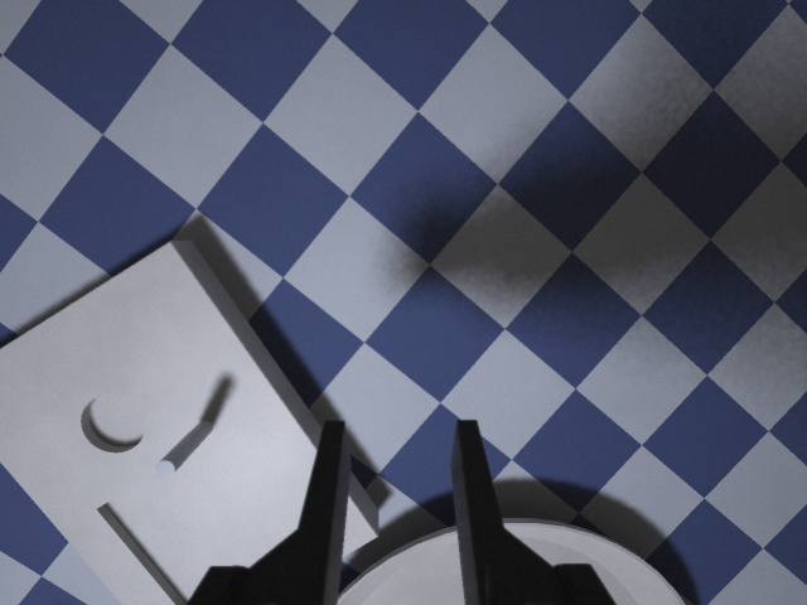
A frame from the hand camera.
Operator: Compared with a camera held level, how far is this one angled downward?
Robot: 81°
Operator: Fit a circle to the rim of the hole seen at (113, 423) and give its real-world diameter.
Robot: 3 cm
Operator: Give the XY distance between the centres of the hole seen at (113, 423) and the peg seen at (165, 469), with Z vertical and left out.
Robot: 4 cm
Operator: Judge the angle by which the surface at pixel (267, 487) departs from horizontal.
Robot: 0°
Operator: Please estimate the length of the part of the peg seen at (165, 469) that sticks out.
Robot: 3 cm
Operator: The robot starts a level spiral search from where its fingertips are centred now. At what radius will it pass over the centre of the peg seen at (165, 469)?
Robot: 9 cm
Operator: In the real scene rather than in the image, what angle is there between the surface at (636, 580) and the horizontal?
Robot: 27°
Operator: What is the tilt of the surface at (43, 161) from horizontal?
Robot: 0°
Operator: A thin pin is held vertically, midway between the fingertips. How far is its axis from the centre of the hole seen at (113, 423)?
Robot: 12 cm
